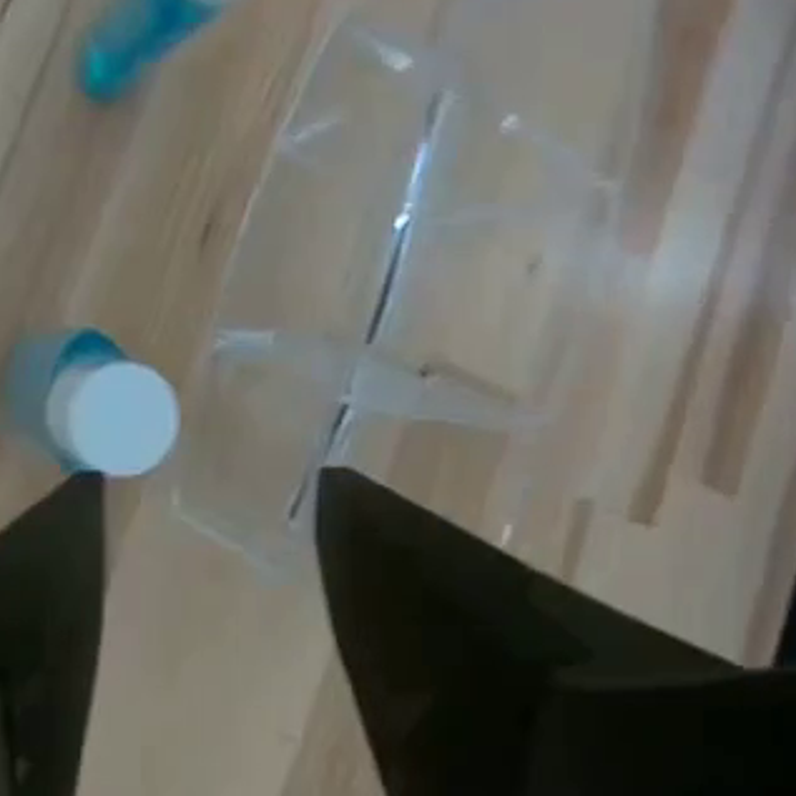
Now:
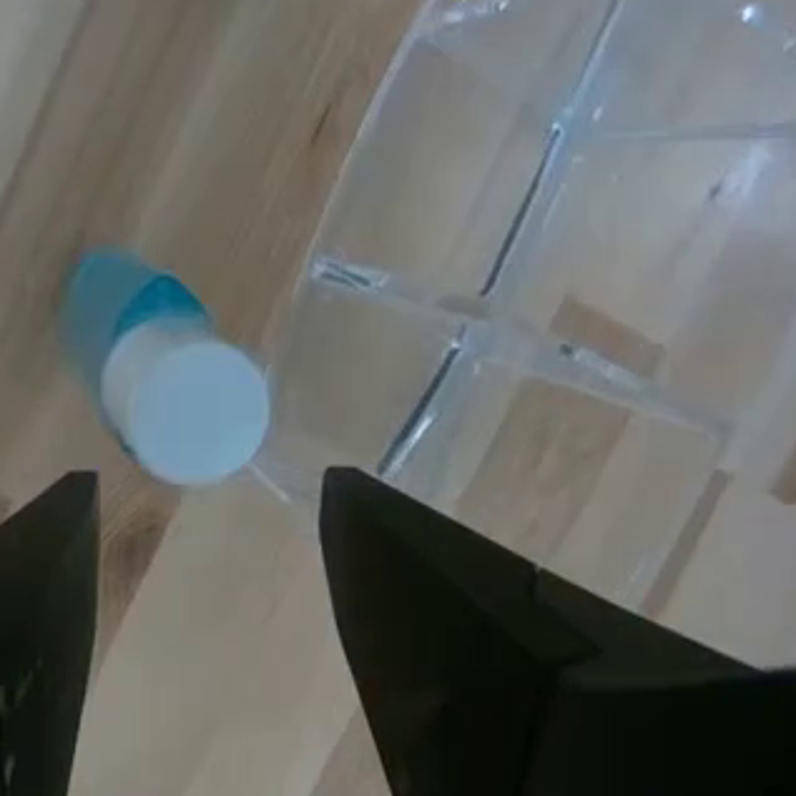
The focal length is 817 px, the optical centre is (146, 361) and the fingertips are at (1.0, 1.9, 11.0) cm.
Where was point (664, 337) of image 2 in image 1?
[515, 388]
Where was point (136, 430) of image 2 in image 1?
[76, 437]
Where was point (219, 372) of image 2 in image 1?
[136, 383]
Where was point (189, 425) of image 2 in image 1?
[116, 425]
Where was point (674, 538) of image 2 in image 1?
[556, 562]
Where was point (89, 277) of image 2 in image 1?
[28, 352]
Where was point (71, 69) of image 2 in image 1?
[3, 191]
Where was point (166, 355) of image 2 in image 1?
[93, 375]
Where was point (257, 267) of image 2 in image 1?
[167, 347]
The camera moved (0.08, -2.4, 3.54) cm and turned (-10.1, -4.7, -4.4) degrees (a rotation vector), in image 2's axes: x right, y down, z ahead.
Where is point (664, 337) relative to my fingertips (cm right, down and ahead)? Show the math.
In image 1: (515, 388)
Lens distortion: small
With the camera's turn undone = (515, 388) rotated by (10.1, 4.7, 4.4) degrees = (604, 274)
Disparity in y = 274 − 337 = -63 px
Pixels from centre = 274 − 361 = -87 px
Depth = (focal length × move down − pixels from centre × move ahead) ÷ disparity = (817 × (-2.4) − (-87) × 3.54) ÷ (-63) = (-1960.8 − (-307.98)) ÷ (-63) = -1652.82 ÷ (-63) = 26.2 cm
Right of the camera ≈ 16.8 cm
Down from the camera ≈ -0.8 cm
From the fingertips = (right, down, depth) − fingertips = (16.8, -0.8, 26.2) − (1.0, 1.9, 11.0) = (15.8, -2.7, 15.2) cm
Between the fingers? no
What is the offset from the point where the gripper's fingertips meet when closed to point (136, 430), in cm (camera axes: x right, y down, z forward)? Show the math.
In image 1: (76, 437)
Lens distortion: small
With the camera's turn undone = (76, 437) rotated by (10.1, 4.7, 4.4) degrees = (143, 290)
Disparity in y = 290 − 430 = -140 px
Pixels from centre = 290 − 361 = -71 px
Depth = (focal length × move down − pixels from centre × move ahead) ÷ disparity = (817 × (-2.4) − (-71) × 3.54) ÷ (-140) = (-1960.8 − (-251.34)) ÷ (-140) = -1709.46 ÷ (-140) = 12.2 cm
Right of the camera = (x − centre x) × depth ÷ focal length = (136 − 146) × 12.2 ÷ 817 = -0.1 cm
Down from the camera = (y − centre y) × depth ÷ focal length = (430 − 361) × 12.2 ÷ 817 = 1.0 cm
From the fingertips = (right, down, depth) − fingertips = (-0.1, 1.0, 12.2) − (1.0, 1.9, 11.0) = (-1.1, -0.9, 1.2) cm
Between the fingers? maybe
